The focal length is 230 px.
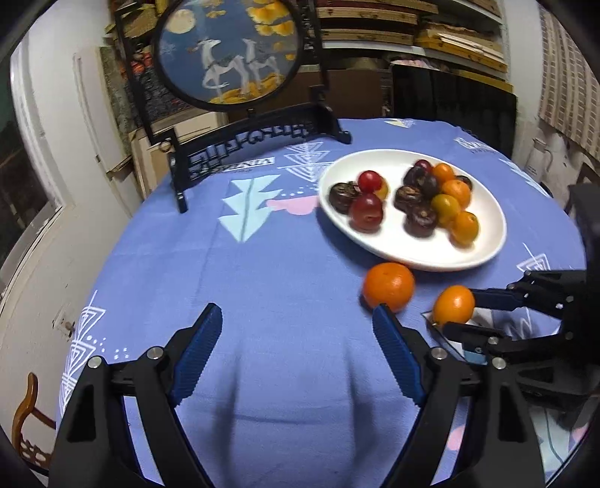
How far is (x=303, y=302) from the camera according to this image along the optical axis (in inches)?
8.17

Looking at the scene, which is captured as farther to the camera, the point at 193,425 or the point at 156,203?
the point at 156,203

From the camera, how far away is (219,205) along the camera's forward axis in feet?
1.140

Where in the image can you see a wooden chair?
[23, 413]

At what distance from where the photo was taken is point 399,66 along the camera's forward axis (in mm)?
794

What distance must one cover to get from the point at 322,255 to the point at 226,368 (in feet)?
0.486

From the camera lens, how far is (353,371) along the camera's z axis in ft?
0.512

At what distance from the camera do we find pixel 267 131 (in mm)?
439

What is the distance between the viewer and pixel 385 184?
268mm

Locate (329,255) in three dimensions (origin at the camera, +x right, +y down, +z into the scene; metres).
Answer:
(0.035, 0.009, 0.243)

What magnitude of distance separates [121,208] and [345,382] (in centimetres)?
146.1

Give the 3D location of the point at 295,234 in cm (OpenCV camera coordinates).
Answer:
(-0.2, -1.4, 27.3)

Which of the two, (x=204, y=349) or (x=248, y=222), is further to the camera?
(x=248, y=222)

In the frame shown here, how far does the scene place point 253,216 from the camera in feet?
1.017

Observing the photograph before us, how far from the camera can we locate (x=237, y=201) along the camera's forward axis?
0.344 m

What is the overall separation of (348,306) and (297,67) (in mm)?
462

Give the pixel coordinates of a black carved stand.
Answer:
(228,52)

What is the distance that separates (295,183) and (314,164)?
7.5cm

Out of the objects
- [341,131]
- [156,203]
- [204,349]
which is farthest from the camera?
[341,131]
